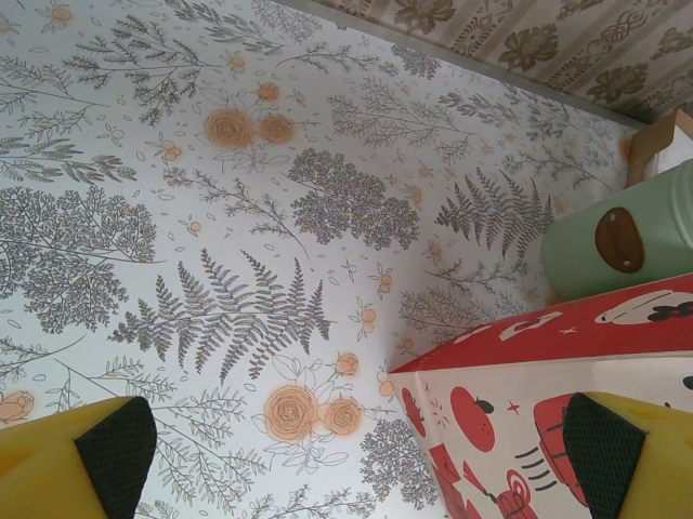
how far away is the point at x=672, y=313 from the camera in this shot
(in centimetres) Format: JSON

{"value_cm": 17.0}

how far away is the green cup @ x=612, y=243 from the camera in this shot
(in centimetres) Format: JSON

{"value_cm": 36.6}

how far away is the point at x=219, y=177 from the camera in this shot
(in centimetres) Format: JSON

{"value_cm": 34.6}

how far away is the point at x=49, y=457 from the camera in this shot
(in centimetres) Format: JSON

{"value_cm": 6.6}

how far away is the point at x=632, y=244 from the camera in this shot
(in centimetres) Format: JSON

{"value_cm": 35.1}

how far away is the point at x=537, y=241 from the camera in this shot
(in centimetres) Format: JSON

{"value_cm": 44.6}

